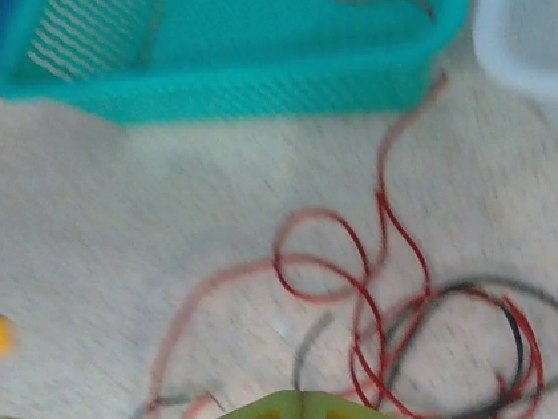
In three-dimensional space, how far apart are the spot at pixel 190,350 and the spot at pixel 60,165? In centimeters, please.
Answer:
24cm
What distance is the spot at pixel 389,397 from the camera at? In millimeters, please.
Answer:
295mm
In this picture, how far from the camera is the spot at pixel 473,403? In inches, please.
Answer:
11in
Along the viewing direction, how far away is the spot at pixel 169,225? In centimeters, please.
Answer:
42cm
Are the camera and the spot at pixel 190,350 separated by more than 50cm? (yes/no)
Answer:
no
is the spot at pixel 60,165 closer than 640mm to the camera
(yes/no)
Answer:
yes
